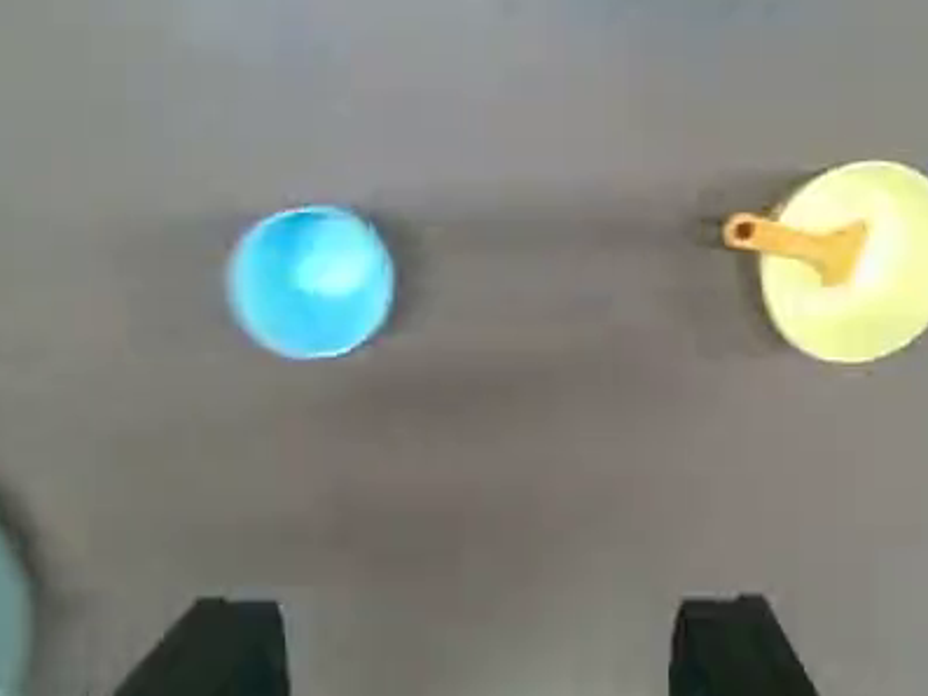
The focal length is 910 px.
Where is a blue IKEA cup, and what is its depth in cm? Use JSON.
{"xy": [309, 279], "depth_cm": 52.1}
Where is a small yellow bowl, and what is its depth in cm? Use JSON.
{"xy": [870, 269], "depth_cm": 56.5}
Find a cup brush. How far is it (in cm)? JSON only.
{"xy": [788, 241], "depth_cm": 50.8}
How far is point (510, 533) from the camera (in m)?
0.593
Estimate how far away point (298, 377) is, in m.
0.544
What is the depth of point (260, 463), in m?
0.558
